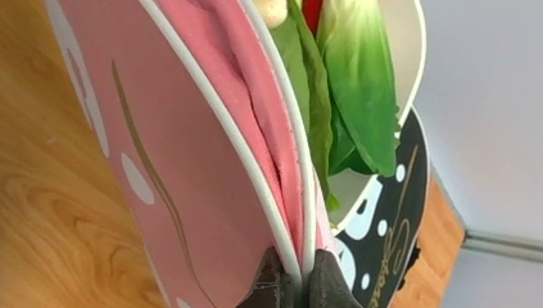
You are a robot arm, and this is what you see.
Q1. depth of the point at (438,113)
A1. It's 71.3 cm away.

Q2. If I'm looking through this camera, how far away is the point at (345,297)?
A2. The depth is 10.5 cm.

Q3. What depth does the camera see the point at (54,95) at?
A3. Somewhere near 36.8 cm.

Q4. Estimate how far from the lens the point at (367,231) is.
A4. Approximately 61.4 cm.

Q5. Camera distance of the point at (218,1)?
A5. Close to 13.3 cm.

Q6. what's the real distance the point at (367,231) to the point at (54,95)
A6. ~37.1 cm

Q7. Checking: how far is the point at (285,166) from my camera right now?
A7. About 12.9 cm.

